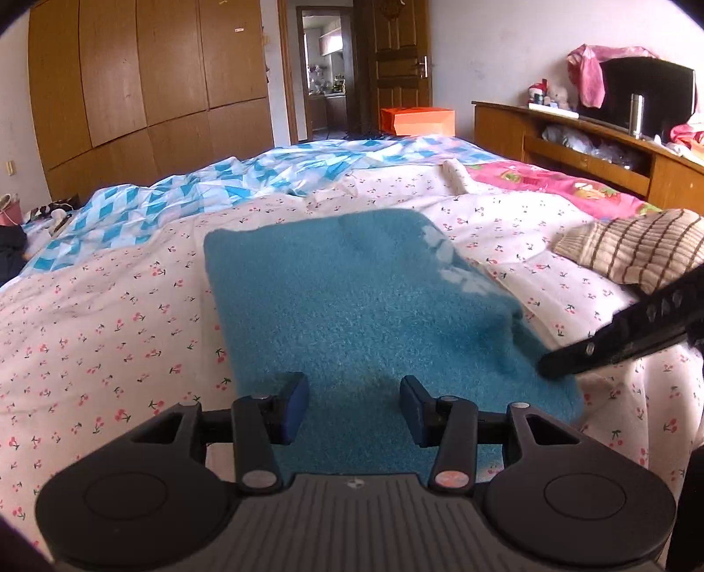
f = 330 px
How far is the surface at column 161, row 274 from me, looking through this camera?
It's 371 millimetres away.

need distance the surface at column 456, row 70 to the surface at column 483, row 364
Around 2453 millimetres.

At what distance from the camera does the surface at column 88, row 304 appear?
I'd estimate 342 millimetres.

